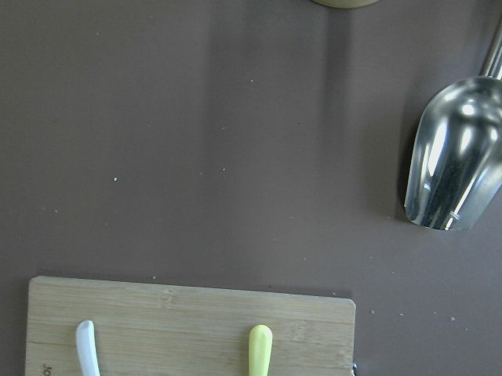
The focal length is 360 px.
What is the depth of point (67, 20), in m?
0.38
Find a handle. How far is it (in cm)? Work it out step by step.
Position in the image: (260, 334)
Edge pixels: (249, 350), (271, 350)
Span in pixels = 271 - 249 = 22 px
Real span ~ 2.1 cm
Distance = focal length * real span / span in pixels = 360 * 2.1 / 22 = 34.4 cm
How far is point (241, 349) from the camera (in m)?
0.36
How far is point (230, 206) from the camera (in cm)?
37.5
